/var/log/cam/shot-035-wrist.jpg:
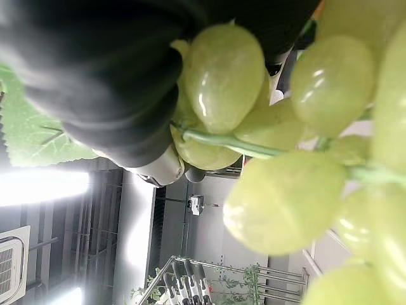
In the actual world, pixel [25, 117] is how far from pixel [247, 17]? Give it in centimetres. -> 11.8 cm.
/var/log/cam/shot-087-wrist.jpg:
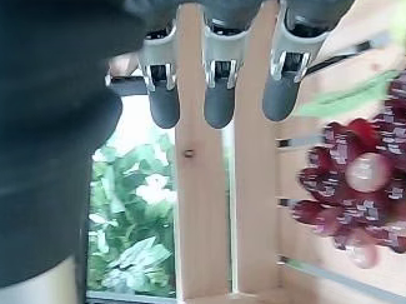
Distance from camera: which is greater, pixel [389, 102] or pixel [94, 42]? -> Pixel [389, 102].
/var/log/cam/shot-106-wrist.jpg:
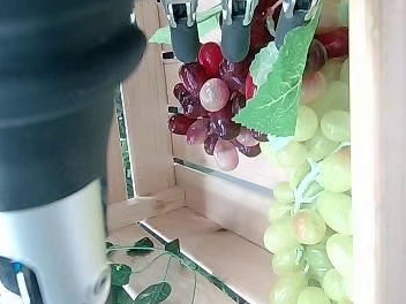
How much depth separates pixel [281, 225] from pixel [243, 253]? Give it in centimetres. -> 16.6 cm.
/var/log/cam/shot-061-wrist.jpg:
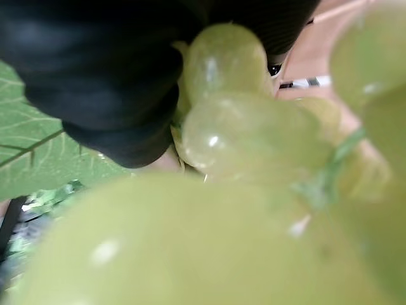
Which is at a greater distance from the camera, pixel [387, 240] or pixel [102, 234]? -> Pixel [102, 234].
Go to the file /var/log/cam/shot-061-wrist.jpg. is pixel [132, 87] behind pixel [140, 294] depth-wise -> No.
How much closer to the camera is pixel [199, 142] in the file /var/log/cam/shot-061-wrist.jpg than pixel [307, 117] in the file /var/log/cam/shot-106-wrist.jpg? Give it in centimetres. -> 12.4 cm.
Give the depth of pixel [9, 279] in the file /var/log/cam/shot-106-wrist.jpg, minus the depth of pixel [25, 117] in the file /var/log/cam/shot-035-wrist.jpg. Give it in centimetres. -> -3.9 cm.
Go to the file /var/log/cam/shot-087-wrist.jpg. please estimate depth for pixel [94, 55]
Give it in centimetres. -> 5.9 cm.
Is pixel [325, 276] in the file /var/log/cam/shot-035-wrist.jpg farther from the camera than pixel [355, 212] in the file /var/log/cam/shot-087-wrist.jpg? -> No.
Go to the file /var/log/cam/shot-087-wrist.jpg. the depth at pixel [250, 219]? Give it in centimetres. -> 47.8 cm.
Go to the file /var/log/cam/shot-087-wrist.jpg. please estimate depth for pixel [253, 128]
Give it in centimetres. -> 47.5 cm.
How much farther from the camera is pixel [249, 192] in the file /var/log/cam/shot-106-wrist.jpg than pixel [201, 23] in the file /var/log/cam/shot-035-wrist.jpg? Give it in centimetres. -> 37.2 cm.
